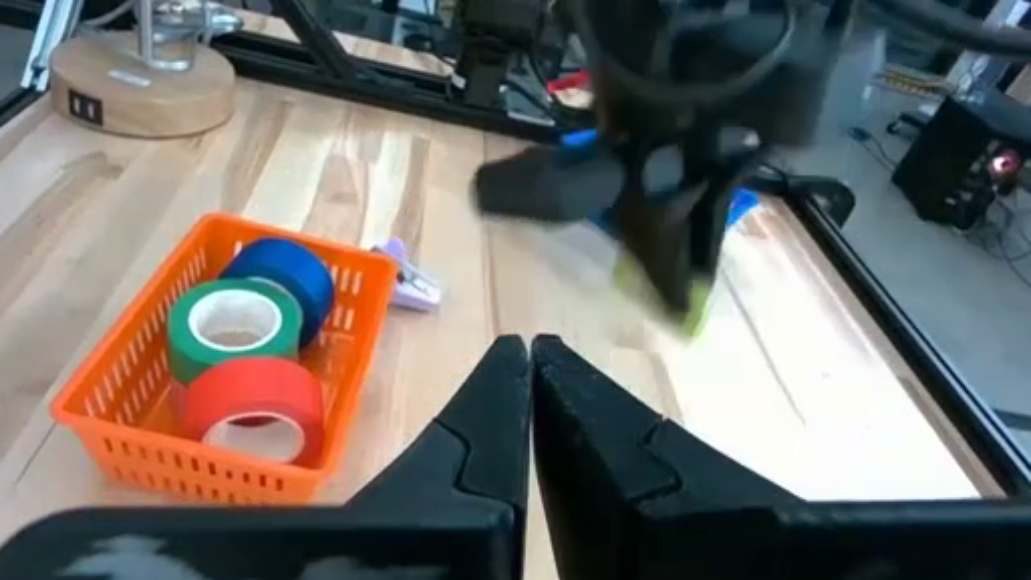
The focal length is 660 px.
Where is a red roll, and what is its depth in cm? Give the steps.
Pixel: (252, 401)
Edges: (188, 391), (322, 418)
Apparent size = sqrt((322 - 188)^2 + (418 - 391)^2) = 137 px
True size ≈ 5.8 cm
Depth = focal length * true size / apparent size = 660 * 5.8 / 137 = 27.9 cm
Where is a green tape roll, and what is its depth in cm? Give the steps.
Pixel: (234, 317)
Edges: (169, 339), (298, 308)
Apparent size = sqrt((298 - 169)^2 + (339 - 308)^2) = 133 px
True size ≈ 6.1 cm
Depth = focal length * true size / apparent size = 660 * 6.1 / 133 = 30.3 cm
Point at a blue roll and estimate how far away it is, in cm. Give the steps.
Pixel: (270, 260)
Edges: (245, 246), (325, 316)
Apparent size = sqrt((325 - 245)^2 + (316 - 246)^2) = 106 px
True size ≈ 5.7 cm
Depth = focal length * true size / apparent size = 660 * 5.7 / 106 = 35.5 cm
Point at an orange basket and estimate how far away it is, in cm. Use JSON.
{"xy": [113, 405], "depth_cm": 28.7}
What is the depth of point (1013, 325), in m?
2.43
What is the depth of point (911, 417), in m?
0.47
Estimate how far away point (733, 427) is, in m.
0.42
